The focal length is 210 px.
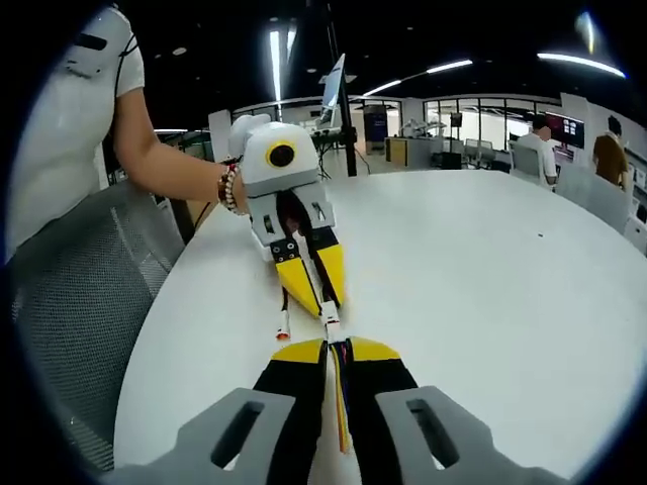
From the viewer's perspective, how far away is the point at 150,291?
243 millimetres

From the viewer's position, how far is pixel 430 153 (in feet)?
14.539

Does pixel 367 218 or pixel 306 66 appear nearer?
pixel 367 218

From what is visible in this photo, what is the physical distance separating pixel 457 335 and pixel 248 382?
16.1cm

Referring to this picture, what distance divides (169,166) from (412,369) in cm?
39.5

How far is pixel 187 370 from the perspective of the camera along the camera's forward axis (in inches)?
4.85

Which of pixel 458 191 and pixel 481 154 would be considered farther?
pixel 481 154

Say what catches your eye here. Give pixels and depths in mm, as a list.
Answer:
- white connector (329, 315): 152 mm

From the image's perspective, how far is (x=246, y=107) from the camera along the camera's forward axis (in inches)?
204.55

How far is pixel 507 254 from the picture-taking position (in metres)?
0.214

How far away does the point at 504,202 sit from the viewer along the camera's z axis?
384mm

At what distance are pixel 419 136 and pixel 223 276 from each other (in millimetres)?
5617

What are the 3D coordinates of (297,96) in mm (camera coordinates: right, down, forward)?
(-1000, -4466, 5171)

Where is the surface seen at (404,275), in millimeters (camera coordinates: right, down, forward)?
(76, 30, 210)

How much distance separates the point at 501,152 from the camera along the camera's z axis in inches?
122.53

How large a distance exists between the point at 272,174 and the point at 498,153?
16.412 ft

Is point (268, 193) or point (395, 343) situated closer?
point (395, 343)

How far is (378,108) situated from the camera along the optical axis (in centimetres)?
513.9
